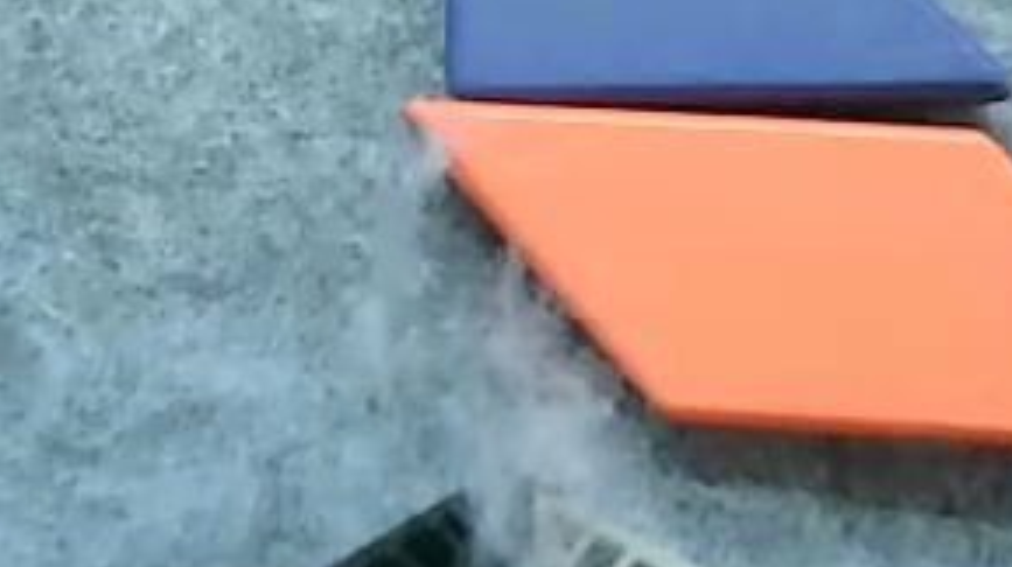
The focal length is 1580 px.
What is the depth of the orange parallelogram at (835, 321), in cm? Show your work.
Actual size ~ 2.5 cm
Endpoints: (828, 431), (849, 123)
Apparent size = sqrt((849 - 828)**2 + (431 - 123)**2) = 309 px
Distance from the camera = focal length * actual size / apparent size = 1580 * 2.5 / 309 = 12.8 cm
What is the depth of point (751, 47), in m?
0.13
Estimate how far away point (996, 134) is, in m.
0.14
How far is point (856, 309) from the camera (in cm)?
12.5
